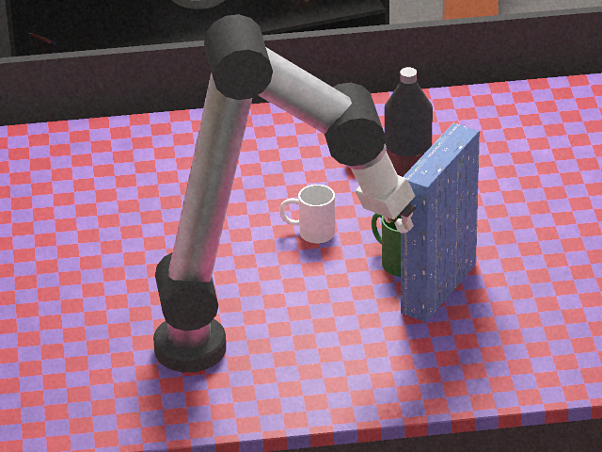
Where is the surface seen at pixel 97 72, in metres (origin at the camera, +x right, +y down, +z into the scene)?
(-0.404, -0.303, 4.928)

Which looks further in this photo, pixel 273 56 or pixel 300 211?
pixel 300 211

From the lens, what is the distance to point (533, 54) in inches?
197.97

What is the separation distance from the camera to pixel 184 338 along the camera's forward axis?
4293 millimetres

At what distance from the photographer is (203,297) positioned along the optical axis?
422.2cm

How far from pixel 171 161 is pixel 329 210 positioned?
403 mm

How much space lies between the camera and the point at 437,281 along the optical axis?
14.402 feet

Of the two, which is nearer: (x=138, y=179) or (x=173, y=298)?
(x=173, y=298)

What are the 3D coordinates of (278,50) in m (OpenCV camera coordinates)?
(-0.044, -0.349, 4.948)

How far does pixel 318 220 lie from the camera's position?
455.8 centimetres

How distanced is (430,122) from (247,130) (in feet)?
1.623

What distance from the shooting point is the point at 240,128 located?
4052 mm

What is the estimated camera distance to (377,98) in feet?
16.258

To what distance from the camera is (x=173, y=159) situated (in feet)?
15.772

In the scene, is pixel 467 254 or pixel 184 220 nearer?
pixel 184 220

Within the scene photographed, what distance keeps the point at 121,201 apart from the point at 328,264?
43.8cm

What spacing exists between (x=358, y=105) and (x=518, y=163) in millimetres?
775
